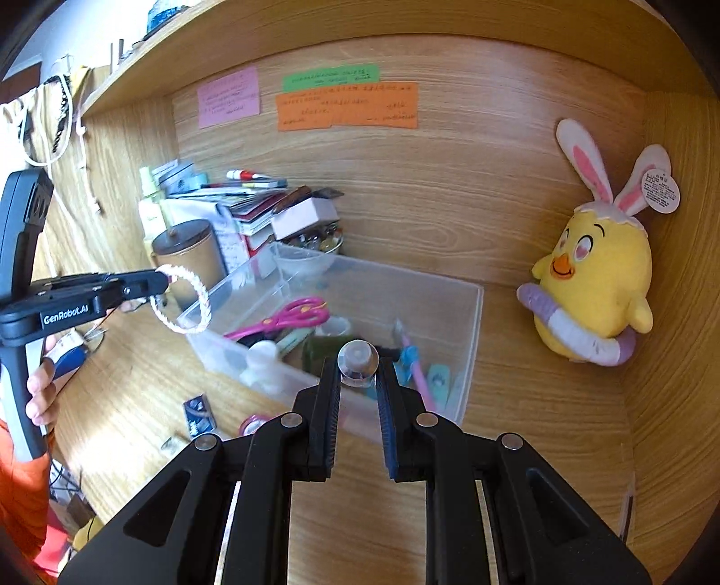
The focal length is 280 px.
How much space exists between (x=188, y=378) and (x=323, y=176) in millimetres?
330

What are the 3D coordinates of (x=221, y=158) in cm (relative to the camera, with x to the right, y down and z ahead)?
(-24.2, -25.6, 41.7)

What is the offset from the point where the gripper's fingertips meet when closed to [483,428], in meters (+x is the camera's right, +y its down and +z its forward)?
(0.115, 0.080, 0.083)

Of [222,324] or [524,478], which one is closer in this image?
[524,478]

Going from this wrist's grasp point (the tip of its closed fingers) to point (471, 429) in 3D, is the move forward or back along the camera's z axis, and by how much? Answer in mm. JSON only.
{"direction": "forward", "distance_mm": 84}

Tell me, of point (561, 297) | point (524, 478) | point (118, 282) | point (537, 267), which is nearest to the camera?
point (524, 478)

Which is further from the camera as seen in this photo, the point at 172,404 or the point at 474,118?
the point at 474,118

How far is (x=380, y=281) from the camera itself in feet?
0.994

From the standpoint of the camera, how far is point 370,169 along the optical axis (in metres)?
0.355

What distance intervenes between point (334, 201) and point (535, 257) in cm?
31.0

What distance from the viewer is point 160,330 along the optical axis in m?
0.331

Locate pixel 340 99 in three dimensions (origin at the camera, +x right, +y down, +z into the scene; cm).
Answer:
(-1.9, -26.8, 30.4)

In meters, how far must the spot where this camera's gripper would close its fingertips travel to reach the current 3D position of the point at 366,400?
0.048

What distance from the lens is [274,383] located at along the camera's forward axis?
8.35 inches

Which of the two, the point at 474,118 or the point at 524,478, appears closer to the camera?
the point at 524,478

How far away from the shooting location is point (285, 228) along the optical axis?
1.196 ft

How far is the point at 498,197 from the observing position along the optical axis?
0.311 meters

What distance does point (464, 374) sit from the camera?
181 millimetres

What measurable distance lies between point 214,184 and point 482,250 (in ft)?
1.441

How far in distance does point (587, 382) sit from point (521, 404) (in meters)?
0.104

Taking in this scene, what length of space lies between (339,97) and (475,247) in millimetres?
283

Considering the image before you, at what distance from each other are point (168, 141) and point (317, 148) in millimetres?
334

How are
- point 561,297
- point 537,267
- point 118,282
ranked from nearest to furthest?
point 118,282, point 561,297, point 537,267

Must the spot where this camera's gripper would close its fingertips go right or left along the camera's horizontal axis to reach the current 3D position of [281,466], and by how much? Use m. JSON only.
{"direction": "left", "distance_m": 0.019}

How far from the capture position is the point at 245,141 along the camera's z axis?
0.386m

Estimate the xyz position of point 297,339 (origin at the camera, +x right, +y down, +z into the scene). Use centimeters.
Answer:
(-6.2, 4.4, 29.5)

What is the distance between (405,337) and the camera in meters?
0.296
